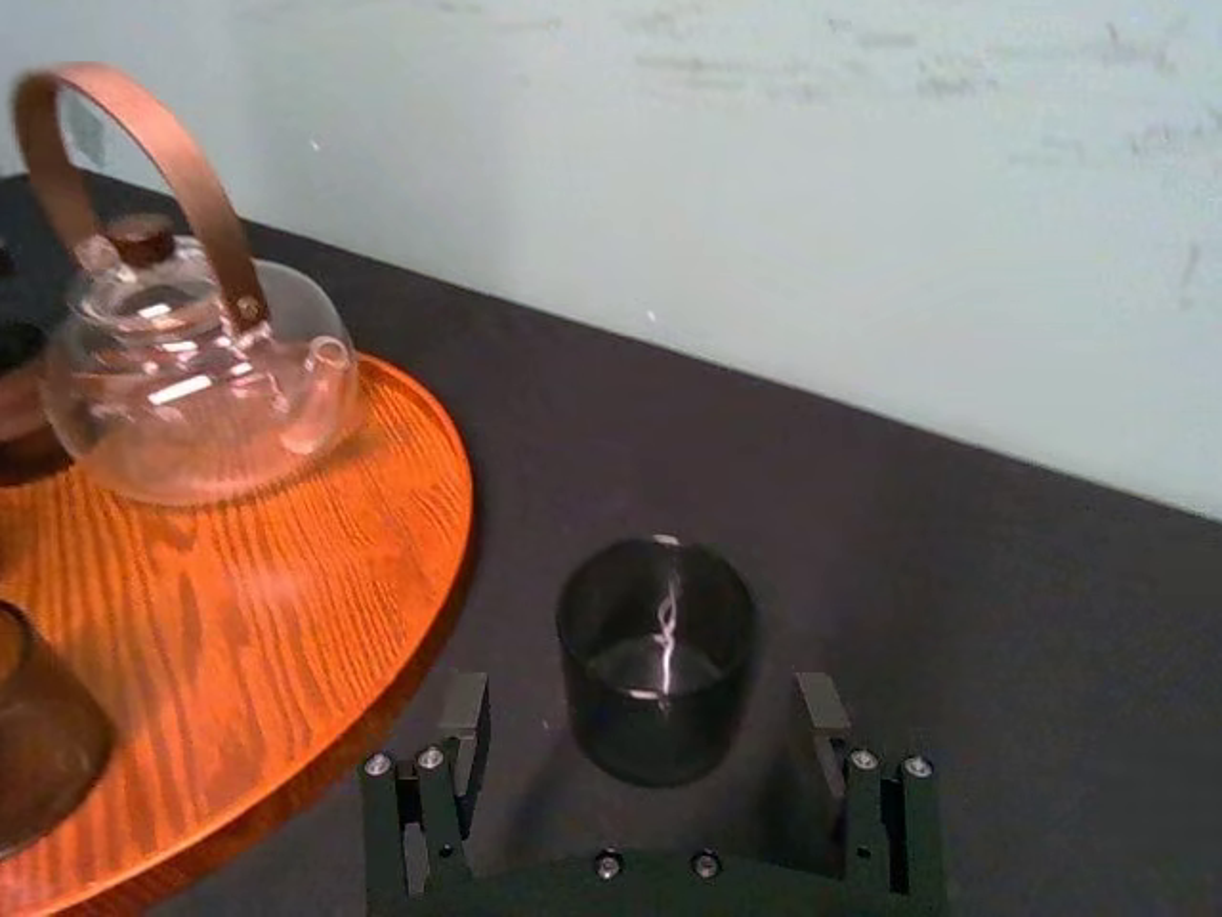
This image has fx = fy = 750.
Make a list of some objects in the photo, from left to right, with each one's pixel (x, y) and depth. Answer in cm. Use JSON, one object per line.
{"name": "dark glass cup", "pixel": [56, 740], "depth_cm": 24.1}
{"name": "glass teapot", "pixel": [199, 369], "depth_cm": 32.9}
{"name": "round wooden tray", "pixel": [243, 656], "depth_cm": 29.8}
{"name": "dark glass cup", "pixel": [655, 635], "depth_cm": 29.7}

